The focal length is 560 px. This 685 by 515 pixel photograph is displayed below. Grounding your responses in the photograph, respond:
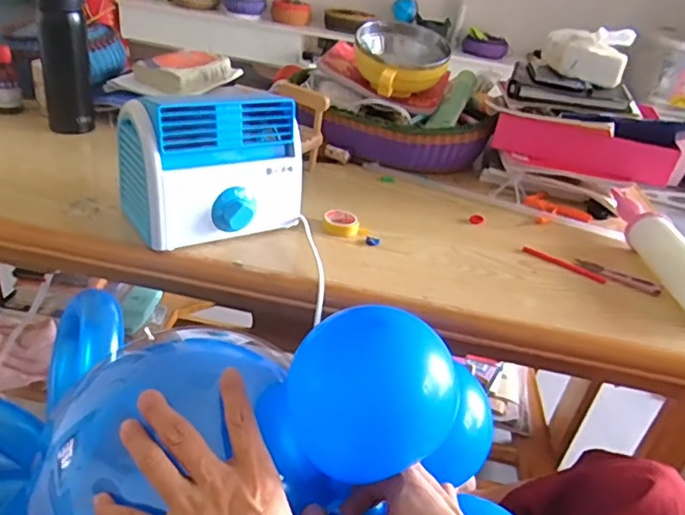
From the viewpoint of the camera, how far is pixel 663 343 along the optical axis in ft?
2.00

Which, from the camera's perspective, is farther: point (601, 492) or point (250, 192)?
point (250, 192)

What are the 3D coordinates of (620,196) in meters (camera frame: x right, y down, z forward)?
(0.410, -0.091, 0.846)

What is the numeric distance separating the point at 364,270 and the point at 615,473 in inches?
12.21

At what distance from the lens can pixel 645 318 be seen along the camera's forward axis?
0.64m

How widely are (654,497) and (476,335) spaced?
0.683 ft

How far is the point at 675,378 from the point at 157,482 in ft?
1.74

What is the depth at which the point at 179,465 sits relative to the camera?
0.32 meters

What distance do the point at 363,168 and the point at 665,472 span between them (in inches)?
22.72

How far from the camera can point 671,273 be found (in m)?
0.67

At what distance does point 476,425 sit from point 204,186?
14.49 inches

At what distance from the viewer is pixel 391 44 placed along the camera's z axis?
94.0 cm

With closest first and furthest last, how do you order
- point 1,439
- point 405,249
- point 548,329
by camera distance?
1. point 1,439
2. point 548,329
3. point 405,249

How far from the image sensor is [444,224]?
0.78 metres

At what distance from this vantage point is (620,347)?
1.952 ft

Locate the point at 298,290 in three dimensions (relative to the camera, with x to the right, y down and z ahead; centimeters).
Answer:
(-4.7, 3.6, 60.1)

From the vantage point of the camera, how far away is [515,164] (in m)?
0.86

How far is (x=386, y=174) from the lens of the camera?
0.89m

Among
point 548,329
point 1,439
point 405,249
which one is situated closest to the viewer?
point 1,439

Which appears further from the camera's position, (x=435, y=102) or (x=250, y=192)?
(x=435, y=102)

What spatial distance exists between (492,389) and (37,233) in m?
0.81

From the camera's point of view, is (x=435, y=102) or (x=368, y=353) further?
(x=435, y=102)

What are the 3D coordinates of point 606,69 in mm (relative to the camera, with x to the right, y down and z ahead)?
(388, -277, 843)
